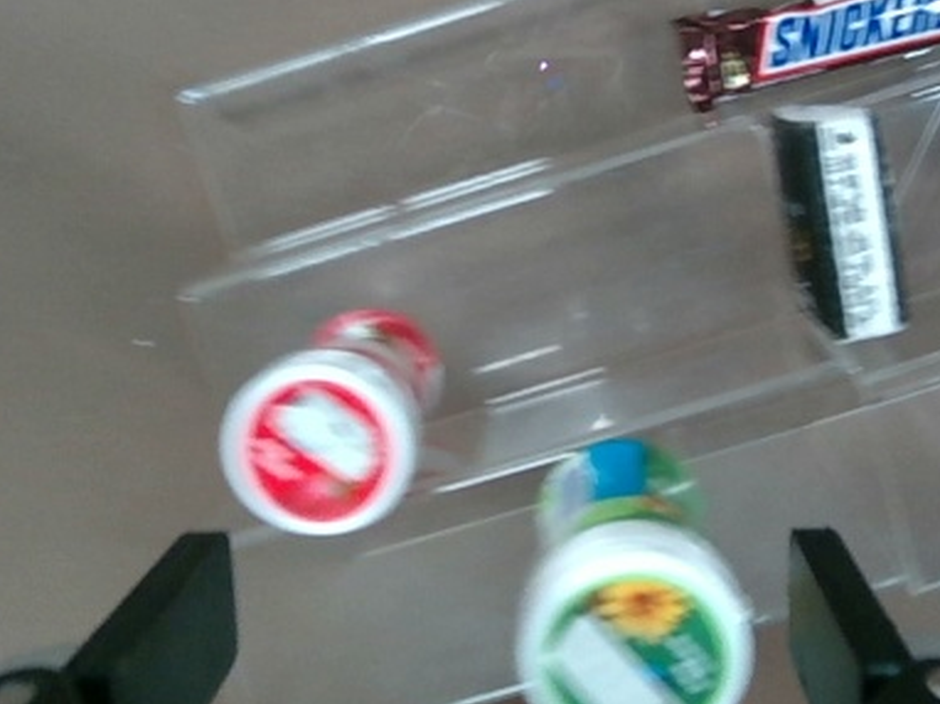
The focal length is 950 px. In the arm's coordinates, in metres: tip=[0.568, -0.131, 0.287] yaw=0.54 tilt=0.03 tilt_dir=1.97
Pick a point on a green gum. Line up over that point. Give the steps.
Green gum: pixel (633, 628)
Going straight down, the gripper lands at: (555, 264)
Error right in the image ≈ 0.021 m
Error up in the image ≈ -0.054 m
Image right, in the arm's axes = (cos(yaw), sin(yaw)) = (cos(0.54), sin(0.54)) = (0.858, 0.514)
Image up, in the arm's axes = (-sin(yaw), cos(yaw)) = (-0.514, 0.858)
Move = error right × image right + error up × image up = 0.021 × (0.858, 0.514) + (-0.054) × (-0.514, 0.858) = (0.046, -0.036) m
Goal = tip + move = (0.568, -0.131) + (0.046, -0.036) = (0.614, -0.167) m
Length of the move = √(0.046² + (-0.036)²) = 0.058 m
Lined up before moving (within 0.02 m)? 0.058 ≥ 0.02, so no
